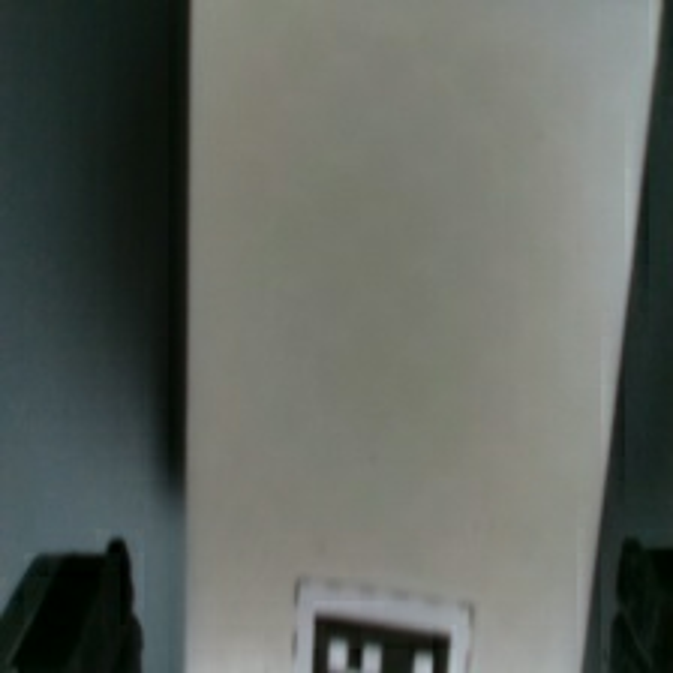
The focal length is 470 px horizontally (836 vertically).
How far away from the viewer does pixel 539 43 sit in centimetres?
6.2

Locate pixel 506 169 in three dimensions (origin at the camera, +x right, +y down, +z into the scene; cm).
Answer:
(2.2, -1.2, 6.4)

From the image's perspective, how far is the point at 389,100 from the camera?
0.063m

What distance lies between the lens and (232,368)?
0.224 feet

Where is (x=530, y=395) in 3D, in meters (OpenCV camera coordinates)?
(0.027, 0.005, 0.067)

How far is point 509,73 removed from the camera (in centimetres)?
6.2

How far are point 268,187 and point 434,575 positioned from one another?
0.040m

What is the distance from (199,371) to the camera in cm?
6.8

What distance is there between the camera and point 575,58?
6.2cm

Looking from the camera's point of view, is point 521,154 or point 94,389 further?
point 94,389

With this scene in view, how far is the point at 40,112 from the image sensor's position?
0.299ft

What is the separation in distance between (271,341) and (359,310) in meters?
0.013

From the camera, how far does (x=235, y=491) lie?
0.230ft

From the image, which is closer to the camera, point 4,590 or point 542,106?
point 542,106

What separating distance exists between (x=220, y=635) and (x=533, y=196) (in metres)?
0.058

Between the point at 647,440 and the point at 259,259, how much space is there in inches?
3.20

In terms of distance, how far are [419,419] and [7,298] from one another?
0.275 ft

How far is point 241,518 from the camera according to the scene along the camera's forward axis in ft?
0.232

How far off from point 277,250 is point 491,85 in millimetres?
31

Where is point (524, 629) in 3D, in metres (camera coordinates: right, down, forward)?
(0.027, 0.025, 0.071)

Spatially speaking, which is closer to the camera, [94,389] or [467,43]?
[467,43]
